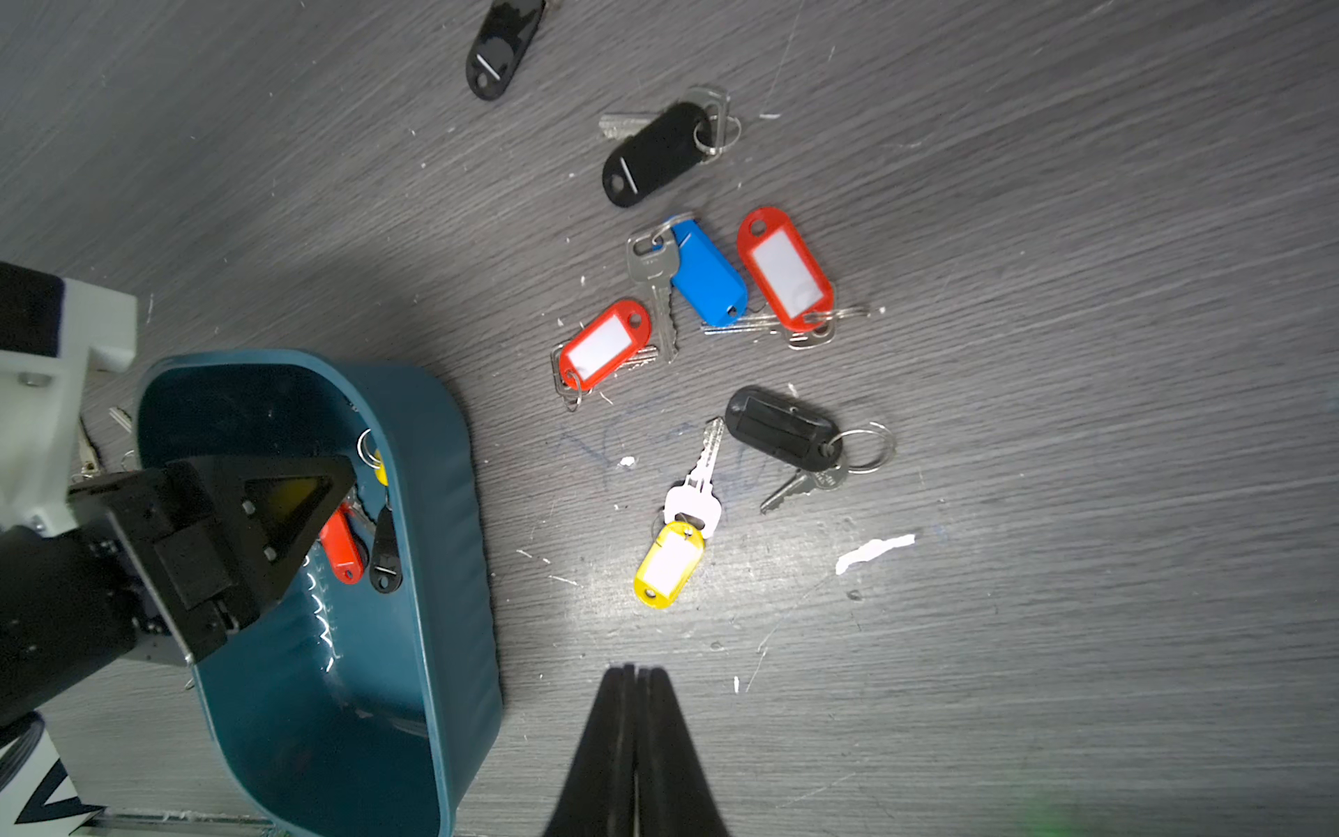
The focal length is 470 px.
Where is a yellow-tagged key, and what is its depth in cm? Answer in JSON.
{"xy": [671, 562], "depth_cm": 22.4}
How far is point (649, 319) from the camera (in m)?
0.209
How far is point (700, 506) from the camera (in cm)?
21.8
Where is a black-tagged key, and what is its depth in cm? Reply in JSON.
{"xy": [769, 423], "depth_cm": 19.8}
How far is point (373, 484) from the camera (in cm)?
27.4
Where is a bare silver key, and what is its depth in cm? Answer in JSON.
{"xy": [653, 251], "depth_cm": 20.2}
